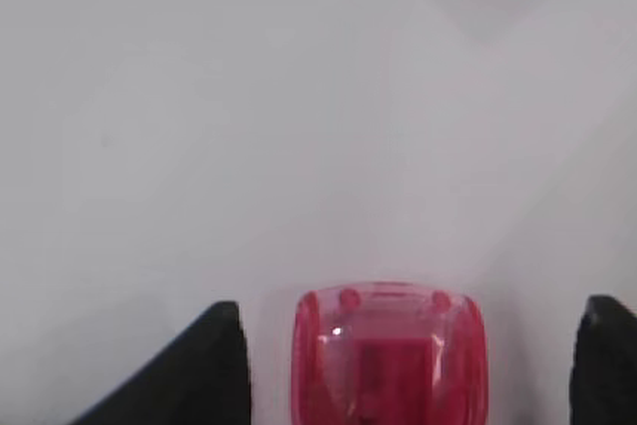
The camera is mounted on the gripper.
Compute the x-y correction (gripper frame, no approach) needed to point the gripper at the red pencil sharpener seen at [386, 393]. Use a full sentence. In the gripper frame, pointing the fingers straight at the red pencil sharpener seen at [386, 393] calls for a shift of 4 millimeters to the left and 21 millimeters down.
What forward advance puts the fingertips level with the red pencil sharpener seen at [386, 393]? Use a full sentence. Ignoring sideways offset, the red pencil sharpener seen at [386, 393] is ahead of the fingertips along the approach axis by 6 millimeters.
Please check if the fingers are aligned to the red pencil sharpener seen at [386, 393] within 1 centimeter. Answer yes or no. no
